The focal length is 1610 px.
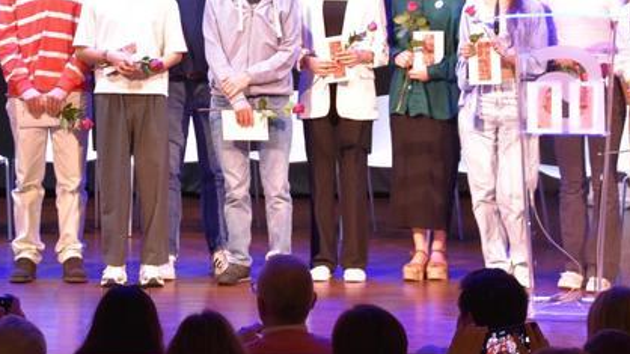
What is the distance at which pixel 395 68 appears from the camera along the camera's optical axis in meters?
7.59

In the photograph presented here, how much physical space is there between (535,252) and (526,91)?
2513mm

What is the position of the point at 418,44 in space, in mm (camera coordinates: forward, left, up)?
(7374, -471, 606)

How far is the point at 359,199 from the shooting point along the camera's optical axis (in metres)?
7.40

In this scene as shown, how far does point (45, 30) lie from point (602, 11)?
2.44 meters

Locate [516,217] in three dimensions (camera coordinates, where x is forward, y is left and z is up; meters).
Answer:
(7.26, -0.89, -0.18)

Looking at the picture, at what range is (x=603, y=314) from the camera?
3.93 metres

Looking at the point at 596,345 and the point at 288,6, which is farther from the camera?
the point at 288,6

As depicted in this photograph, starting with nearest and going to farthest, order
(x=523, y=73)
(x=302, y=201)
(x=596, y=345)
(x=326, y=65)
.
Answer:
(x=596, y=345)
(x=523, y=73)
(x=326, y=65)
(x=302, y=201)

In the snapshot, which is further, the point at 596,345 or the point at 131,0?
the point at 131,0

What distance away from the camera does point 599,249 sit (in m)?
6.64

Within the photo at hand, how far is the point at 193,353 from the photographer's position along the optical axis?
133 inches

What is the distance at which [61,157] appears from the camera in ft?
23.5

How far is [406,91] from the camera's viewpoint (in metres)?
7.50

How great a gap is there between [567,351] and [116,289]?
1639mm

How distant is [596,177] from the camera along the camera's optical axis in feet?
22.8

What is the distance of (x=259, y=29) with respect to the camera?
7181 millimetres

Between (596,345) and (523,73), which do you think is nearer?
(596,345)

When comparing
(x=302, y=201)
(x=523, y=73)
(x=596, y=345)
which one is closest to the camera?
(x=596, y=345)

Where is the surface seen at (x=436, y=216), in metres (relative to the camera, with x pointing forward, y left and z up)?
(7.54, -0.56, -0.18)

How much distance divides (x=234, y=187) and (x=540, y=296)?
4.67ft

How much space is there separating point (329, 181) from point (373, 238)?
1.85 meters

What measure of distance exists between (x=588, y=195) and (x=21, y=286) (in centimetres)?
272
